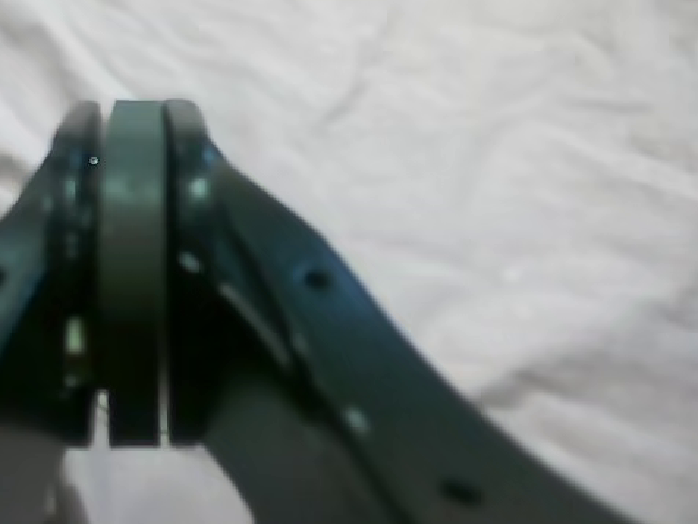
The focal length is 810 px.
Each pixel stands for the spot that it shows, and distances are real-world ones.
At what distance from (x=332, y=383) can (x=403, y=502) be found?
1.3cm

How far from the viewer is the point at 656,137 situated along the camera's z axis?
0.932 ft

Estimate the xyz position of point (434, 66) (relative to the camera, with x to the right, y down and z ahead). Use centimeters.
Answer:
(2.7, -6.6, 27.7)

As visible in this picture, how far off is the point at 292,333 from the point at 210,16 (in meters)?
0.213

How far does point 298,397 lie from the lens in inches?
2.90

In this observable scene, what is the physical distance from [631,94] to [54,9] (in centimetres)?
19.9

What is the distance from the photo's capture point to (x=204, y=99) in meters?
0.248

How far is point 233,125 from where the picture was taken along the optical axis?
9.67 inches

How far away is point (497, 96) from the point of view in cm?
27.5

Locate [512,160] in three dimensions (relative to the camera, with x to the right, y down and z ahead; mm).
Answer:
(49, -32, 263)

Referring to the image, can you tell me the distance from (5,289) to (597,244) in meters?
0.205

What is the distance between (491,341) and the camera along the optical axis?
0.233m

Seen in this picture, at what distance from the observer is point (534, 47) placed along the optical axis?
0.294 m

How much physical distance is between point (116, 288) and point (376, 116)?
17.8 centimetres

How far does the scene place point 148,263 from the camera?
0.091m

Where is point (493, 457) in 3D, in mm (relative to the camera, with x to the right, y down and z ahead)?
(11, 15, 67)

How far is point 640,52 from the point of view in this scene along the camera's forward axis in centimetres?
30.7

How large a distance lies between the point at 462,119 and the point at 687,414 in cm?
10.5
